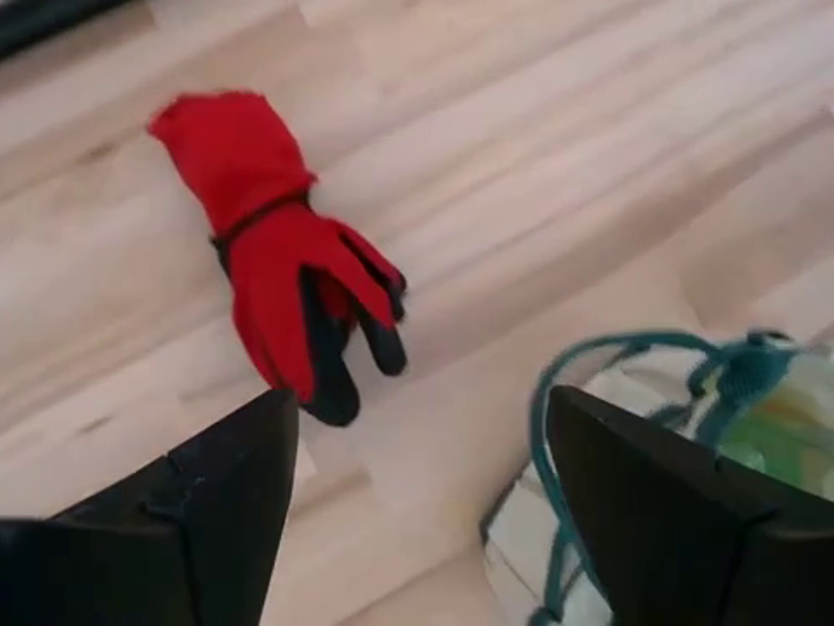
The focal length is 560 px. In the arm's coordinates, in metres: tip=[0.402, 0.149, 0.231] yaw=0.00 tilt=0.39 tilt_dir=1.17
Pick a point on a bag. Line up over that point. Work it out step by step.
Bag: at (810, 411)
Going straight down, the gripper lands at: (341, 360)
Error right in the picture ≈ 0.227 m
Error up in the picture ≈ -0.025 m
Picture right, in the arm's axes = (cos(yaw), sin(yaw)) = (cos(0.00), sin(0.00)) = (1.000, 0.000)
Picture up, in the arm's axes = (-sin(yaw), cos(yaw)) = (0.000, 1.000)
Move = error right · picture right + error up · picture up = 0.227 · (1.000, 0.000) + (-0.025) · (0.000, 1.000) = (0.227, -0.025) m
New position = tip + move = (0.402, 0.149) + (0.227, -0.025) = (0.629, 0.124) m
Distance to move = √(0.227² + (-0.025)²) = 0.228 m
Already lined up (within 0.02 m)? 0.228 ≥ 0.02, so no
